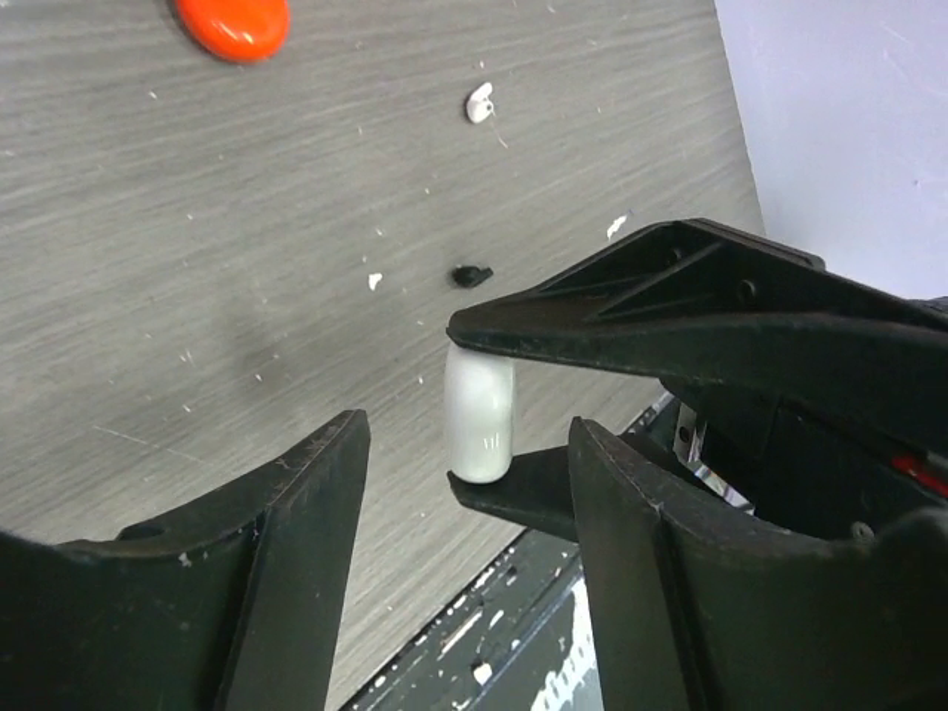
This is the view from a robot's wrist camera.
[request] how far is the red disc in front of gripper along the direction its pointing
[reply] 19.5 cm.
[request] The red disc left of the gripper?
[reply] Yes.
